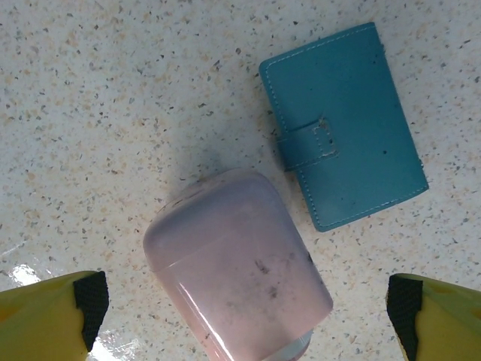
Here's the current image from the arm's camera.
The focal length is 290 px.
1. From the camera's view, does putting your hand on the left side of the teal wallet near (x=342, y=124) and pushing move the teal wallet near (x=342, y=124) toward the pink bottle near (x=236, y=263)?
No.
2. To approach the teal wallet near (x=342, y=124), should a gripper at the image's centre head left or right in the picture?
Right.
